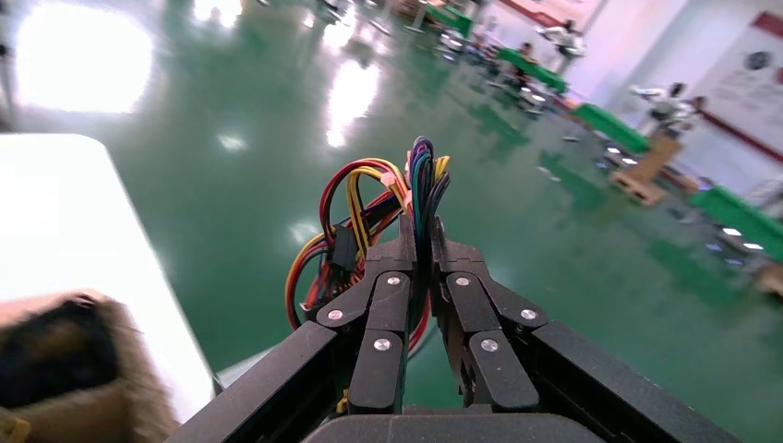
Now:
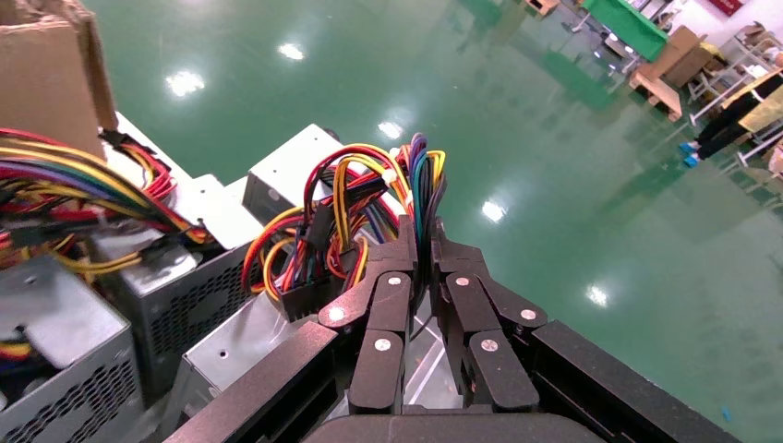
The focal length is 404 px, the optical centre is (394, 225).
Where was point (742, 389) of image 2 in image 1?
out of view
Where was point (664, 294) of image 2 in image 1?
out of view
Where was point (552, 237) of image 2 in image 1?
out of view
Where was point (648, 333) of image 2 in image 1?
out of view
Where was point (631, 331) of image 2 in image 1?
out of view
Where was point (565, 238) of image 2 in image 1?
out of view
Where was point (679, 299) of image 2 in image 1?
out of view
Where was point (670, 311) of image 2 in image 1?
out of view
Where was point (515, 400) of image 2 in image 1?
on the gripper
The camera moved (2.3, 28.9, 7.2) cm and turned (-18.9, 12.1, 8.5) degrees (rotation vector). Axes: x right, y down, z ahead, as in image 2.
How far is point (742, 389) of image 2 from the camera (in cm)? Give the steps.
In image 1: out of view, so can't triangulate
Estimated depth ≈ 210.9 cm
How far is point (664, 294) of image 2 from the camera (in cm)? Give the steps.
In image 1: out of view, so can't triangulate
Estimated depth ≈ 233.9 cm
